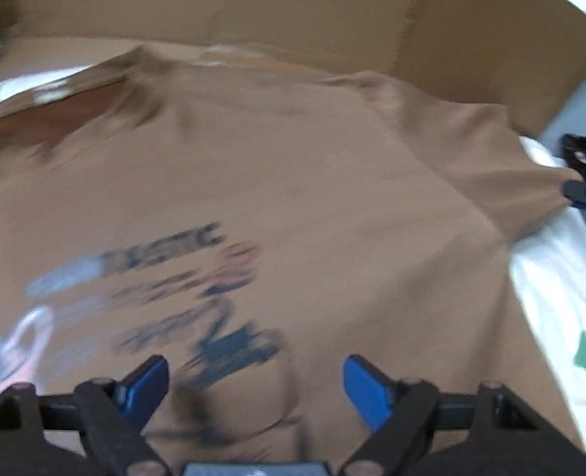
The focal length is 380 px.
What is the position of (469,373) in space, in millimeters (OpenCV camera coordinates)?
(103, 75, 185)

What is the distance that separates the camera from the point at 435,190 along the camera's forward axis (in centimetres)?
25.8

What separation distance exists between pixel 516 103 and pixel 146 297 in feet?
1.43

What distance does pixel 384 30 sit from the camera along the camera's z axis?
34.3 centimetres

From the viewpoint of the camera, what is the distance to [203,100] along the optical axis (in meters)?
0.26

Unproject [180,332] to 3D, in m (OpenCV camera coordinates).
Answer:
(-0.053, 0.044, 0.165)

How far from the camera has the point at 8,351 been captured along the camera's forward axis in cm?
13.5

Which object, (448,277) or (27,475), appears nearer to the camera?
(27,475)

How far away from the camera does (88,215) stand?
187 millimetres

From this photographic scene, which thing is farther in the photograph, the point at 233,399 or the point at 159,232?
the point at 159,232

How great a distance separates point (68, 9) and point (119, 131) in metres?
0.32

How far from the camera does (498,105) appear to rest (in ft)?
1.22

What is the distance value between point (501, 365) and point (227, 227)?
18.5cm

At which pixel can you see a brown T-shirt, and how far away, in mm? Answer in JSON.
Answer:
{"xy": [238, 182], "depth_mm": 224}

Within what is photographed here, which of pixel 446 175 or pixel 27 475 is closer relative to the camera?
pixel 27 475

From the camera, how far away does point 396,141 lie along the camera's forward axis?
0.28 meters

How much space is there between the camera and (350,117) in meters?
0.29

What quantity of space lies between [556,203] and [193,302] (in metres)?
0.32
